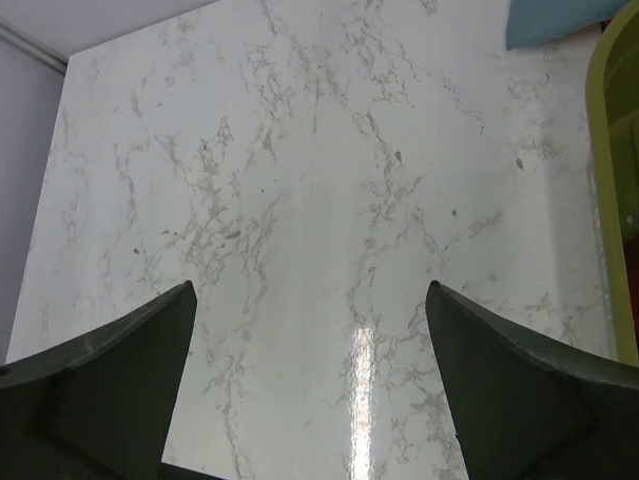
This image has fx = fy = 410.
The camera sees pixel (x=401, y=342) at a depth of 43 centimeters.
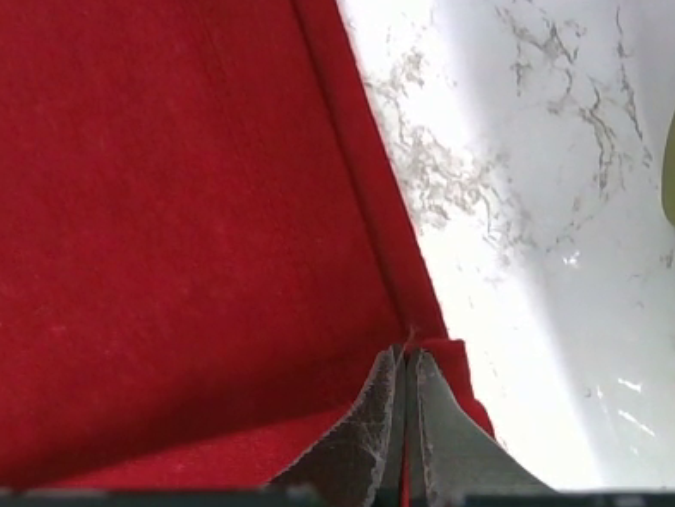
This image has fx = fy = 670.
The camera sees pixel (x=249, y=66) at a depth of 16 centimeters.
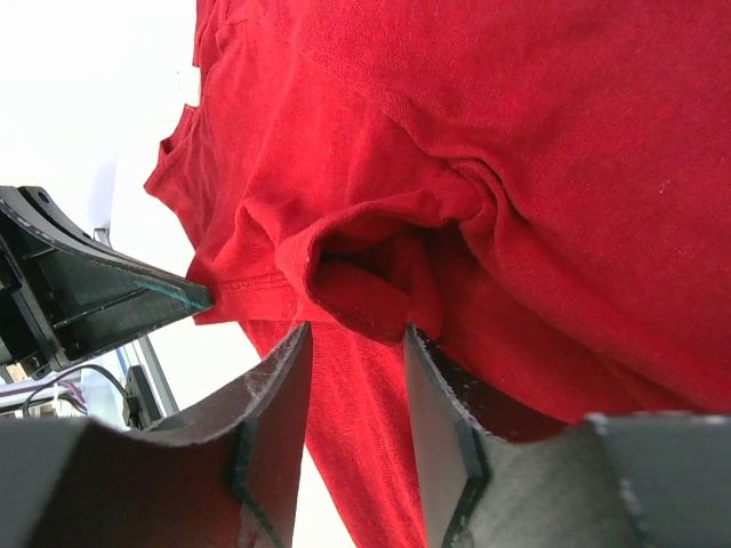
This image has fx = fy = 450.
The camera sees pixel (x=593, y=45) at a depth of 11 centimeters.
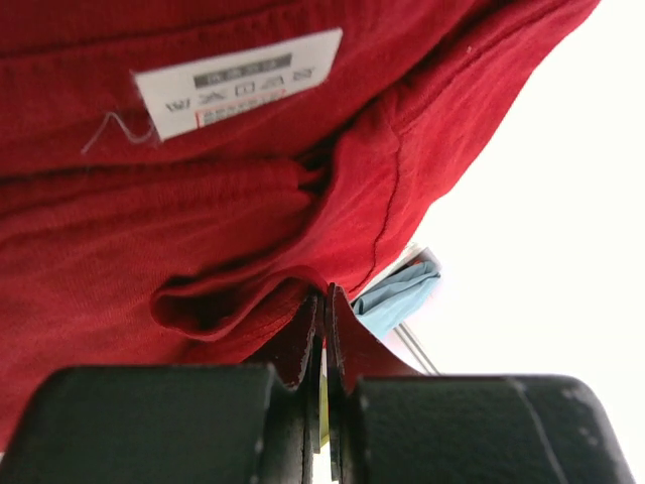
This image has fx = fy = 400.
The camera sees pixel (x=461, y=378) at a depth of 3 centimeters.
